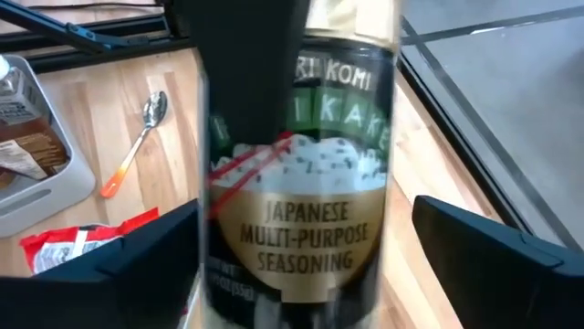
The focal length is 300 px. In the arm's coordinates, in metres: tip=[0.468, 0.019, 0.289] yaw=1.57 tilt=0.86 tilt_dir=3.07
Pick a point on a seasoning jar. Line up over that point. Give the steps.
Seasoning jar: at (310, 183)
Spot straight below the gripper: (319, 212)
Error right in the image: about -0.009 m
Error up in the image: about -0.008 m, after correcting for the viewing angle (in raw pixels, the point is above the landing spot)
Image right, in the arm's axes = (cos(yaw), sin(yaw)) = (cos(1.57), sin(1.57)) = (0.001, 1.000)
Image up, in the arm's axes = (-sin(yaw), cos(yaw)) = (-1.000, 0.001)
Move = error right * image right + error up * image up = -0.009 * (0.001, 1.000) + (-0.008) * (-1.000, 0.001) = (0.008, -0.009) m
Goal = tip + move = (0.468, 0.019) + (0.008, -0.009) = (0.476, 0.010) m
Distance to move = sqrt(0.008^2 + (-0.009)^2) = 0.012 m
Lined up already (within 0.02 m)? 0.012 < 0.02, so yes
